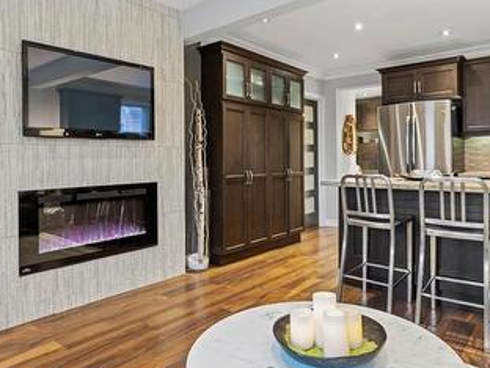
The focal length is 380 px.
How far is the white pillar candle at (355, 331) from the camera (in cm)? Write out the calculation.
Endpoints: (352, 309), (355, 349)
True span ≈ 13.7 cm
Apparent span = √((355 - 352)² + (349 - 309)²) = 40 px
Distance from the camera = focal length × true span / apparent span = 380 × 13.7 / 40 = 130.2 cm
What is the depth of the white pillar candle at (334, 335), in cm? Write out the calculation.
Endpoints: (331, 307), (337, 357)
True span ≈ 16.5 cm
Apparent span = √((337 - 331)² + (357 - 307)²) = 50 px
Distance from the camera = focal length × true span / apparent span = 380 × 16.5 / 50 = 125.4 cm
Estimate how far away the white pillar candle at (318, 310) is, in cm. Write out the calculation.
Endpoints: (320, 290), (320, 346)
True span ≈ 20.1 cm
Apparent span = 346 - 290 = 56 px
Distance from the camera = focal length × true span / apparent span = 380 × 20.1 / 56 = 136.4 cm
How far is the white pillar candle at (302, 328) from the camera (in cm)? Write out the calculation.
Endpoints: (301, 308), (303, 349)
True span ≈ 14.2 cm
Apparent span = √((303 - 301)² + (349 - 308)²) = 41 px
Distance from the camera = focal length × true span / apparent span = 380 × 14.2 / 41 = 131.6 cm
